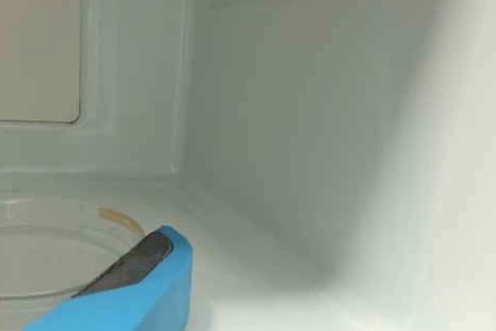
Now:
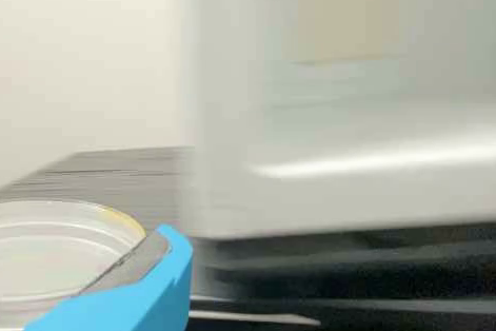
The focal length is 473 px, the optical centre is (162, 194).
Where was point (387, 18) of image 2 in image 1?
[48, 28]
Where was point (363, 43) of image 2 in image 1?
[18, 60]
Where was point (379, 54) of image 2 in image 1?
[42, 78]
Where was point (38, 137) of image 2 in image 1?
out of view
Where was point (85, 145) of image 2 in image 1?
out of view
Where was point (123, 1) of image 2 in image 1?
out of view
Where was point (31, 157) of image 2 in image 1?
out of view
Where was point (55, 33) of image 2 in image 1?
out of view
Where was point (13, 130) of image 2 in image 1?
out of view
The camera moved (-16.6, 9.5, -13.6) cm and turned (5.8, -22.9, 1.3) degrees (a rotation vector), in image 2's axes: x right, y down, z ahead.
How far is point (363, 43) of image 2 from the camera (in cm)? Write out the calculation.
Same point in image 1: (18, 60)
Lens distortion: small
Corrected for the turn = (18, 60) rotated by (-5.8, 22.9, -1.3) degrees = (210, 116)
Parallax in x = 210 - 363 = -153 px
Pixels from centre = 210 - 162 = 48 px
Depth = (focal length * move right - pixels from centre * move ahead) / parallax = (473 * (-16.6) - 48 * (-13.6)) / (-153) = (-7851.8 - (-652.8)) / (-153) = -7199 / (-153) = 47.1 cm
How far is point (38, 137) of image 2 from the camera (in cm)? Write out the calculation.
Same point in image 1: out of view, so can't triangulate
Depth ~ 108.6 cm
